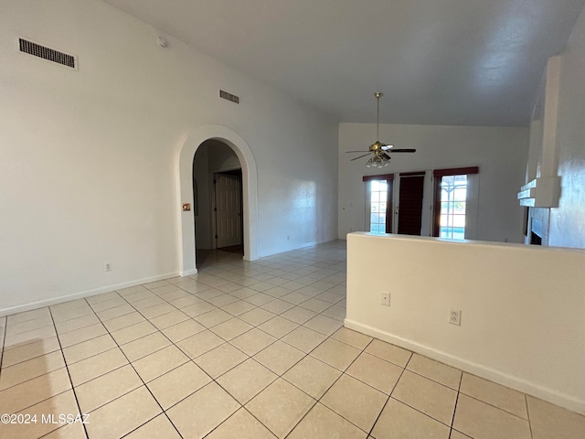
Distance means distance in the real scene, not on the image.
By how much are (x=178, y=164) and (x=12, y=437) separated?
330 centimetres

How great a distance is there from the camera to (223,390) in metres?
1.55

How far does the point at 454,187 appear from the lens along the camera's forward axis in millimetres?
6023

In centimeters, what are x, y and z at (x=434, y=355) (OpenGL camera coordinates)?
(110, -105, -186)

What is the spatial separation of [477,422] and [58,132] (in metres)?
4.60

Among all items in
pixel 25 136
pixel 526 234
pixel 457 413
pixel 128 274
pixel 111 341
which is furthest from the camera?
pixel 526 234

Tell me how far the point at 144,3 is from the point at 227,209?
447 centimetres

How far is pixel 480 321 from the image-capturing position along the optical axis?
1.67 m

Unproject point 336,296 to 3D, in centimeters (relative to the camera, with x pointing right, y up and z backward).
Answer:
(58, -101, -313)

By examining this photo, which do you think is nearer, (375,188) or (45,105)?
(45,105)

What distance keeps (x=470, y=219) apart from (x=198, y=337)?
641 centimetres

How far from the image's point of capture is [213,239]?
21.4 ft

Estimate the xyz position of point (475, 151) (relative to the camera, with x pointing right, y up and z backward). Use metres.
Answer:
(4.38, 1.63, -5.73)

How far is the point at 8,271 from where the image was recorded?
8.50 ft

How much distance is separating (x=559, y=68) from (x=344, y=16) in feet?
7.97

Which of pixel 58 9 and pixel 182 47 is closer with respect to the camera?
pixel 58 9

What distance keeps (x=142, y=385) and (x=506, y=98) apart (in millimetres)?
5831

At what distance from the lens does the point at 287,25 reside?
3084 millimetres

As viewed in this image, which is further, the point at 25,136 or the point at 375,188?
the point at 375,188

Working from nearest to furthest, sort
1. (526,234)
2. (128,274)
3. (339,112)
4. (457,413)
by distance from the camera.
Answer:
(457,413), (128,274), (526,234), (339,112)

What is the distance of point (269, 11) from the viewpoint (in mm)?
2895

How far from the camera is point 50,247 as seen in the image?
283cm

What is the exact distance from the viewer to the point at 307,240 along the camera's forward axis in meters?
6.59
